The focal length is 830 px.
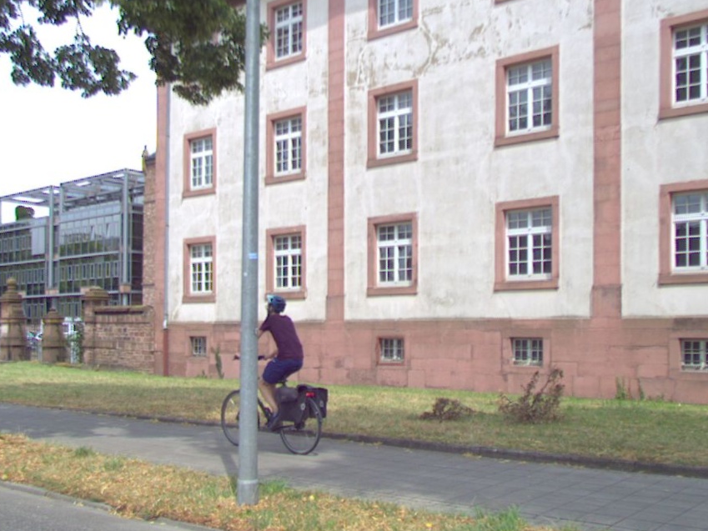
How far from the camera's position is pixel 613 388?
17718 millimetres

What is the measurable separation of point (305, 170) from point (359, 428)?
13.5m

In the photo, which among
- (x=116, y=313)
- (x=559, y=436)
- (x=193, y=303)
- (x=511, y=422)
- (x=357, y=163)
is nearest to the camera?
(x=559, y=436)

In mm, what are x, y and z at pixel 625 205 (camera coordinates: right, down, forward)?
(5673, -1209, 17925)

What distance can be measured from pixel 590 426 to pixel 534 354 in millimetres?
8139

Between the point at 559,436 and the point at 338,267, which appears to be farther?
the point at 338,267

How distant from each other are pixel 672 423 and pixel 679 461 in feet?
10.4

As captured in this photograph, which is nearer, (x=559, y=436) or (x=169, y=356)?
(x=559, y=436)

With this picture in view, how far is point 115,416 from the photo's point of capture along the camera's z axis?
13.7 meters

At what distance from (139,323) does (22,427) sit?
15467 millimetres

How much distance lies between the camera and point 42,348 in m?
31.1

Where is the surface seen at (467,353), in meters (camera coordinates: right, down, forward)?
(2.69, 2.07, 19.93)

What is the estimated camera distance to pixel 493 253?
19784 millimetres

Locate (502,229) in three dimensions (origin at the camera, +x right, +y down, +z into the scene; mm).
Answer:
(3446, -788, 19706)

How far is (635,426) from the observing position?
1086 cm

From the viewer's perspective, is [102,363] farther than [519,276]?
Yes

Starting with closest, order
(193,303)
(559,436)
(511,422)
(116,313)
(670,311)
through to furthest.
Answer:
(559,436) < (511,422) < (670,311) < (193,303) < (116,313)

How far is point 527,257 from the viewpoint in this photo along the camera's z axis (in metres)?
23.6

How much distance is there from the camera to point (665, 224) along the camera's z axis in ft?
57.0

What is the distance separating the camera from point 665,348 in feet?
56.3

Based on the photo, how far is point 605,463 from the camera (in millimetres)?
8722

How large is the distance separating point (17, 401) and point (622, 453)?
1220 cm

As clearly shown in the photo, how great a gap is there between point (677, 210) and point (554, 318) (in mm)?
3315
